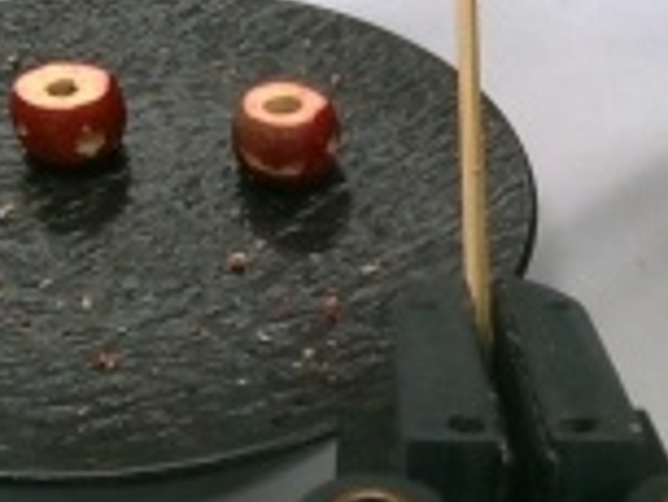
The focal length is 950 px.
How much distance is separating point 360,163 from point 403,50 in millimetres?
55

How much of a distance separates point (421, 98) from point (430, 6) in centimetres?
10.9

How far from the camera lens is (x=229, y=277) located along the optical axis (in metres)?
0.234

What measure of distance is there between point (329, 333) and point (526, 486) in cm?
13.6

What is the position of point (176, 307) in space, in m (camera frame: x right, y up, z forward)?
(-0.037, -0.014, 0.225)

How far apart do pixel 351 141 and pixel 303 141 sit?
0.027 m

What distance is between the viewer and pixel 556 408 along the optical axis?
79 millimetres

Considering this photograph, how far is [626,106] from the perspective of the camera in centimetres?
33.0

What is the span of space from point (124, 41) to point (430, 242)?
0.132 meters

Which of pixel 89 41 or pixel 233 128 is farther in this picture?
pixel 89 41

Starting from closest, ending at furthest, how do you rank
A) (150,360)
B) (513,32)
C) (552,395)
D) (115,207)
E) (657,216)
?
(552,395) < (150,360) < (115,207) < (657,216) < (513,32)

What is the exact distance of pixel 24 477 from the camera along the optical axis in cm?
16.9

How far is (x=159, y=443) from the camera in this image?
0.181m

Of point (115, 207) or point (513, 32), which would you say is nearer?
point (115, 207)

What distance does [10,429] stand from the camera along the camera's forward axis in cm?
18.3

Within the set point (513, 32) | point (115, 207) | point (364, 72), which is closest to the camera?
point (115, 207)

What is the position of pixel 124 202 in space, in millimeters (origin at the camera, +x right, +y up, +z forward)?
(-56, 12, 257)

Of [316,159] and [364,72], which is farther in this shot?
[364,72]

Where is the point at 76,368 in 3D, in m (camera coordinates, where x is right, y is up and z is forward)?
(-0.055, -0.026, 0.205)

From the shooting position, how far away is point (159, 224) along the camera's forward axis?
250 mm

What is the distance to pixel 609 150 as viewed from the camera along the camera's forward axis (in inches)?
12.06

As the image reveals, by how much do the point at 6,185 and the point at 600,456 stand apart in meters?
0.216

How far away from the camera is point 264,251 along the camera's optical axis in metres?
0.243
